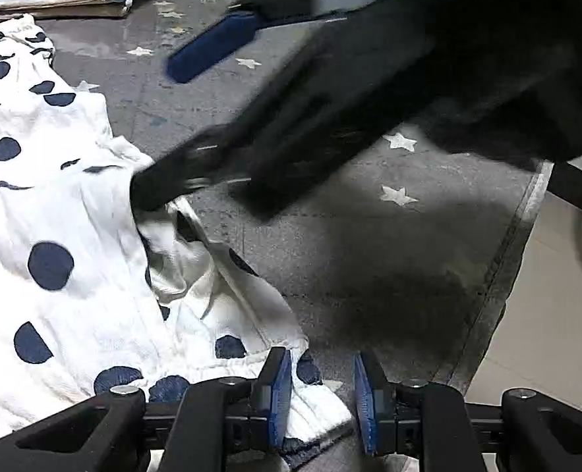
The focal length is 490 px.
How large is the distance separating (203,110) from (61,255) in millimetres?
173

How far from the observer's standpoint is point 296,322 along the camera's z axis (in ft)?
0.60

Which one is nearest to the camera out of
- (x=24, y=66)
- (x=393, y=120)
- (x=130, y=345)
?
(x=393, y=120)

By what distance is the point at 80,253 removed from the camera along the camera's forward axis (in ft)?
0.60

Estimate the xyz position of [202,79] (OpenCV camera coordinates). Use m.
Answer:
(-0.069, -0.120, 0.364)

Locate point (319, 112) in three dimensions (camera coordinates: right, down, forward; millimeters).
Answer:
(8, -36, 141)

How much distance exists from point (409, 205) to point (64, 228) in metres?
0.18

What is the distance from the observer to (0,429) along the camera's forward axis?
127 millimetres

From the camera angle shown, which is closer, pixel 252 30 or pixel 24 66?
pixel 252 30

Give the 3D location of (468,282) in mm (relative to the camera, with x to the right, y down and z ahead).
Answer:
(87, 23, 233)

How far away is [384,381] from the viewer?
120mm

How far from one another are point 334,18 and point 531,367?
120.9 cm

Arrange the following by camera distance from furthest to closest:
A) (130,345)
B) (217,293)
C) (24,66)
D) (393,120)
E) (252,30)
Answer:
(24,66)
(252,30)
(217,293)
(130,345)
(393,120)

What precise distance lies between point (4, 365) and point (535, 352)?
1.29m

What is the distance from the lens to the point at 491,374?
1.10 m

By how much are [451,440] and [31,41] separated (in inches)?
17.88

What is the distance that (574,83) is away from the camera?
0.571 ft

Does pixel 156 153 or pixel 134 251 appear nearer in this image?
pixel 134 251

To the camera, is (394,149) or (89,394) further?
(394,149)

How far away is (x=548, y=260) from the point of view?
147.3cm

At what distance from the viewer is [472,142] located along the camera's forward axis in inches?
7.43

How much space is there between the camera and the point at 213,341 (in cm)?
17.0

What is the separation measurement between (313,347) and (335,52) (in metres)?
0.11
